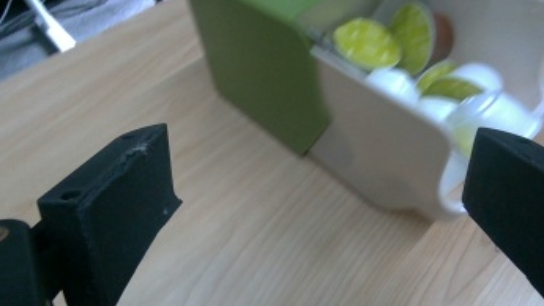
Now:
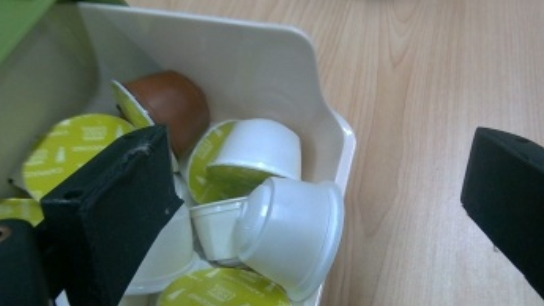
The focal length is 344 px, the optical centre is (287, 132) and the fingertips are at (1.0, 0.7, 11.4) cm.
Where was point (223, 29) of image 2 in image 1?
out of view
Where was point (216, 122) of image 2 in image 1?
[451, 58]
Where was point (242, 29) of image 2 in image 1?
out of view
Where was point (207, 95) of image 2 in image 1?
[456, 38]
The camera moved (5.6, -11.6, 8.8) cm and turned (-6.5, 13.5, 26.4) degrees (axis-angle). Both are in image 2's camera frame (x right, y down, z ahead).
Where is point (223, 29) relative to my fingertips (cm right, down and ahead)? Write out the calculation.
In image 1: out of view, so can't triangulate
Estimated depth ≈ 14.5 cm
Right of the camera = (x - centre x) · depth / focal length = (223 - 287) · 14.5 / 344 = -2.7 cm
Down from the camera = (y - centre y) · depth / focal length = (29 - 132) · 14.5 / 344 = -4.3 cm
From the fingertips = (right, down, depth) - fingertips = (-2.7, -4.3, 14.5) - (1.0, 0.7, 11.4) = (-3.7, -5.0, 3.1) cm
Is that point where the fingertips would close? no
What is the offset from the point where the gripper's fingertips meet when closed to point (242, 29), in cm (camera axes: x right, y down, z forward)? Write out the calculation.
In image 1: out of view, so can't triangulate
Estimated depth ≈ 14.3 cm
Right of the camera = (x - centre x) · depth / focal length = (242 - 287) · 14.3 / 344 = -1.9 cm
Down from the camera = (y - centre y) · depth / focal length = (29 - 132) · 14.3 / 344 = -4.3 cm
From the fingertips = (right, down, depth) - fingertips = (-1.9, -4.3, 14.3) - (1.0, 0.7, 11.4) = (-2.9, -5.0, 2.9) cm
Is that point where the fingertips would close? no
